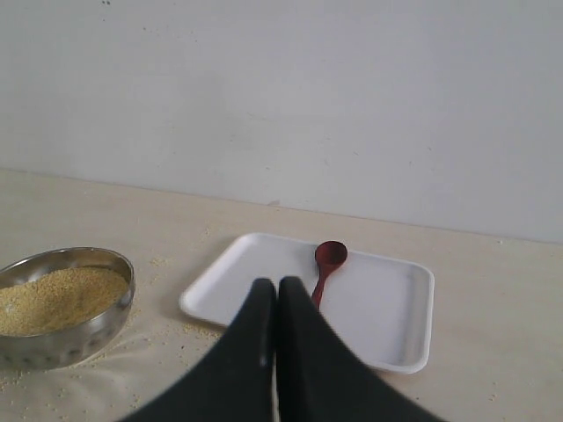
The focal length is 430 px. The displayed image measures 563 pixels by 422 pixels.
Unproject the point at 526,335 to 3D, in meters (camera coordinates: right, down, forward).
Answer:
(0.256, 0.148, 0.454)

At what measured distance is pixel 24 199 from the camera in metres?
0.767

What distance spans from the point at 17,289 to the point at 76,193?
0.388 metres

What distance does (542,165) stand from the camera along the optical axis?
592mm

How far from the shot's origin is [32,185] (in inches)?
32.50

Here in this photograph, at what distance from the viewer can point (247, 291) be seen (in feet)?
1.690

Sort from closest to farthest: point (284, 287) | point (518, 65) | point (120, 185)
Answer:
point (284, 287) → point (518, 65) → point (120, 185)

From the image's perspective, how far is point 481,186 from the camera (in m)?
0.629

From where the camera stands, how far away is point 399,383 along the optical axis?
0.393 metres

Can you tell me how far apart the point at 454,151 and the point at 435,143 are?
2.9 cm

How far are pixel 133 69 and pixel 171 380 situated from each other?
1.707ft

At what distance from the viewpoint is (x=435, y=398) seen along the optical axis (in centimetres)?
37.8

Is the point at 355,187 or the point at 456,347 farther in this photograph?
the point at 355,187

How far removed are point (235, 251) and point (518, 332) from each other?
34.4 cm

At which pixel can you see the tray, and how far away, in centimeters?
(388, 325), 46.3 centimeters

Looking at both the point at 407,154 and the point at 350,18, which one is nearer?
the point at 350,18

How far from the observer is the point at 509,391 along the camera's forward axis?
15.19 inches

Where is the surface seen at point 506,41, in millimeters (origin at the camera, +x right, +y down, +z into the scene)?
(281, -188, 543)
